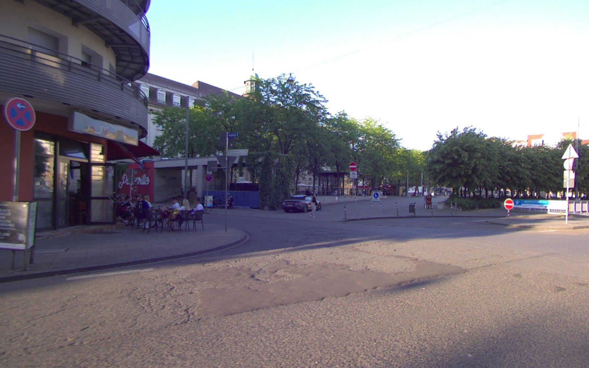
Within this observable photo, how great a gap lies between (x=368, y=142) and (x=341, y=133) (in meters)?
14.8

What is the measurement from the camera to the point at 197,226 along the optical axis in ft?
42.8

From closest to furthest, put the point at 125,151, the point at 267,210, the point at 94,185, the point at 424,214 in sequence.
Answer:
the point at 94,185 < the point at 125,151 < the point at 424,214 < the point at 267,210

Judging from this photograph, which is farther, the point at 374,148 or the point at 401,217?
the point at 374,148

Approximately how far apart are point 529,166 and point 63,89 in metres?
43.7

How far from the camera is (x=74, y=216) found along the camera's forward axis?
1418 centimetres

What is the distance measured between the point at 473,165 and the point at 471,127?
4199 mm

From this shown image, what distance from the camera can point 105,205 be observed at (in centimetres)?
1218

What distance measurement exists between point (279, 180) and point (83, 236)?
21453mm

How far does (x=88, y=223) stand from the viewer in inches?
450

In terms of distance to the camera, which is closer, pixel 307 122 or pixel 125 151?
pixel 125 151

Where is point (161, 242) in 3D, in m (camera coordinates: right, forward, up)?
(-3.78, 9.21, -1.60)

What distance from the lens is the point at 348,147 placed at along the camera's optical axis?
46.9m

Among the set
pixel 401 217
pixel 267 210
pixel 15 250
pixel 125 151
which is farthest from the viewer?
pixel 267 210

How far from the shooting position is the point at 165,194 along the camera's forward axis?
136 ft

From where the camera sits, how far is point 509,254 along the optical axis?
7.68m

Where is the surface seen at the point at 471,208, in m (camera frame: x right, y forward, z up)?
(15.07, 27.92, -2.02)

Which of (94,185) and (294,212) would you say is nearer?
(94,185)

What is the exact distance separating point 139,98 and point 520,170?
128 ft

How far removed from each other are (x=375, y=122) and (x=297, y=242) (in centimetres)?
5092

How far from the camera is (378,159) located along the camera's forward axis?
2103 inches

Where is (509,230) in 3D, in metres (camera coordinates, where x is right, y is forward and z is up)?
(8.88, 13.56, -1.85)

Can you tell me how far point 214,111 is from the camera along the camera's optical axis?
44.8m
